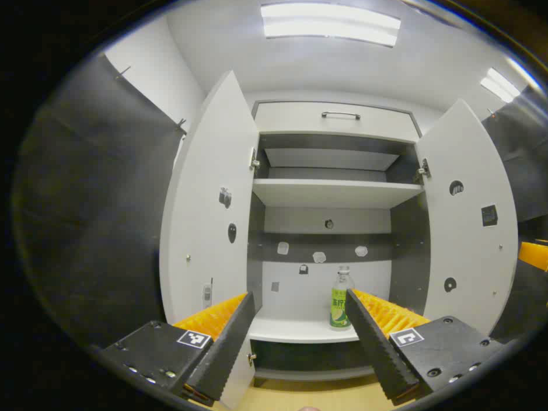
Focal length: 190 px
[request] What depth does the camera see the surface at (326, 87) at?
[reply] 171.6 centimeters
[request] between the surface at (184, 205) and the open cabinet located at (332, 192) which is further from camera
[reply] The open cabinet located at (332, 192)
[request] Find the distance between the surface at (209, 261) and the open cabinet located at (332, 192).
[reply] 37.7 centimeters
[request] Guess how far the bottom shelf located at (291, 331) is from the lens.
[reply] 39.0 centimeters
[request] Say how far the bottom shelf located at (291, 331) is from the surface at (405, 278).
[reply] 39.6 centimeters
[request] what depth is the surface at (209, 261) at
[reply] 24.0 centimeters
